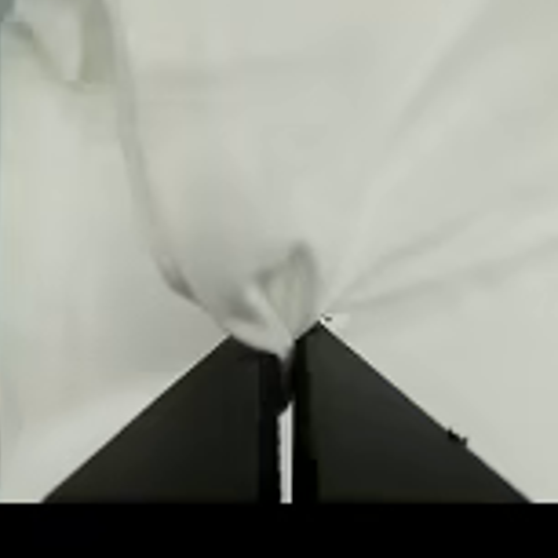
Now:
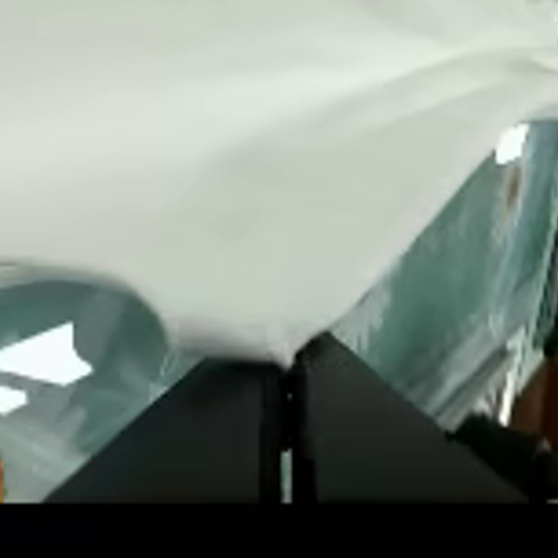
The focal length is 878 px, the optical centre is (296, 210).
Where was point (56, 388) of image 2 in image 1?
out of view
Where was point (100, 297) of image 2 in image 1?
out of view
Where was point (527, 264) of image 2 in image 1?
out of view
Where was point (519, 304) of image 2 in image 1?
out of view
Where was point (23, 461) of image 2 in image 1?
out of view
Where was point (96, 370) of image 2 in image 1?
out of view
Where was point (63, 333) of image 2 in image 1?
out of view
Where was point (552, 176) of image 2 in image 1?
out of view
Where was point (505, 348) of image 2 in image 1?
out of view
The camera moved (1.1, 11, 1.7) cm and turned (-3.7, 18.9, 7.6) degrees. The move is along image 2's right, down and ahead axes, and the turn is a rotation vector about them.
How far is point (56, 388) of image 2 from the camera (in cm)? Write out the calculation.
Same point in image 1: out of view, so can't triangulate
Depth ≈ 32.8 cm
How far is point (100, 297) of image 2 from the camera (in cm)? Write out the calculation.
Same point in image 1: out of view, so can't triangulate
Depth ≈ 33.7 cm
